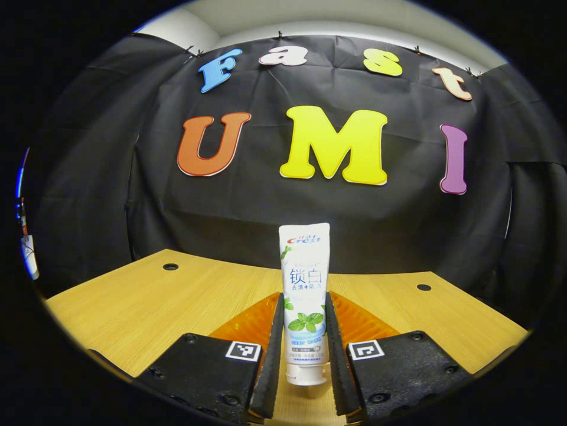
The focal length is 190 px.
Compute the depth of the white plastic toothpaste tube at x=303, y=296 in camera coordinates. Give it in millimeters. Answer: The white plastic toothpaste tube at x=303, y=296 sits about 108 mm away.
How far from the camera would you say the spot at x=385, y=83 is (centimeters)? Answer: Its depth is about 49.4 cm.
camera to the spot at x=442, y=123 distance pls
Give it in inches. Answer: Depth: 18.6 in.
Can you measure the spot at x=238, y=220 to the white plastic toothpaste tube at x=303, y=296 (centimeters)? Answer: 52.1 cm
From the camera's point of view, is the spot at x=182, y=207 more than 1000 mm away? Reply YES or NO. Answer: NO
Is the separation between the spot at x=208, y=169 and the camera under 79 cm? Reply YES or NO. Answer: YES
